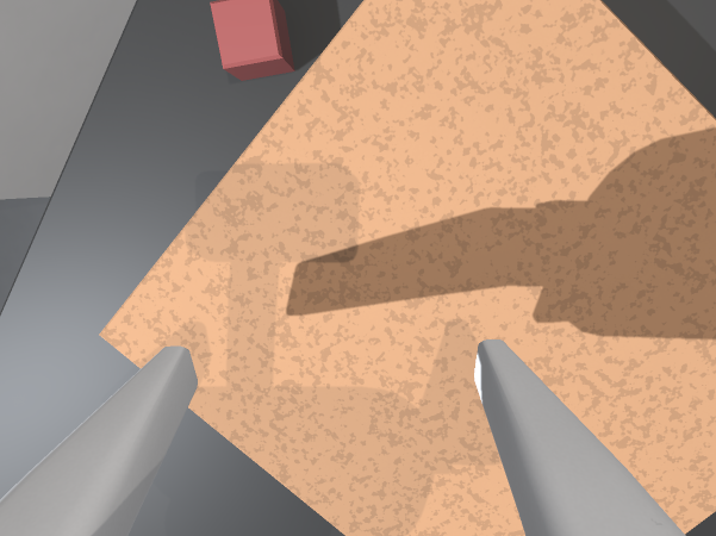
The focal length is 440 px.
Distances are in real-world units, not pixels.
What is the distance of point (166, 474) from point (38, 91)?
1.962ft

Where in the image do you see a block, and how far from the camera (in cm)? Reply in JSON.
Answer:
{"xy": [253, 36], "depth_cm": 14.5}

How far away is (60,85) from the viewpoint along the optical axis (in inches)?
24.10

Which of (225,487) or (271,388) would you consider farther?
(225,487)

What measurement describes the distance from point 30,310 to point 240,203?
11.7cm

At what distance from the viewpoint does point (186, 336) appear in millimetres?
162

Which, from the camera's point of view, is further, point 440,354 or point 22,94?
point 22,94

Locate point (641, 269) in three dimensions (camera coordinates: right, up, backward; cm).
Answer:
(9.3, -0.1, -14.5)

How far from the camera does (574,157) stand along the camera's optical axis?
0.140 meters

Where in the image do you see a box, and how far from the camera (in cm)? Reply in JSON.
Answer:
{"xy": [453, 243], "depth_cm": 14.8}

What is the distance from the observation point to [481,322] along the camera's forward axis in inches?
6.02

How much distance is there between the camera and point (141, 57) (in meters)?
0.169

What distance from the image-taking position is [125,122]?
174mm

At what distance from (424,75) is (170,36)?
0.321ft

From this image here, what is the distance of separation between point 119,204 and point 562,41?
0.170m

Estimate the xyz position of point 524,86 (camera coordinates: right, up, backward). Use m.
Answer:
(0.051, 0.056, -0.137)

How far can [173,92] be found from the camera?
0.170 metres

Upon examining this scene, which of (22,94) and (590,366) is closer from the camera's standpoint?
(590,366)

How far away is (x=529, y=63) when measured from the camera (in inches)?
5.34
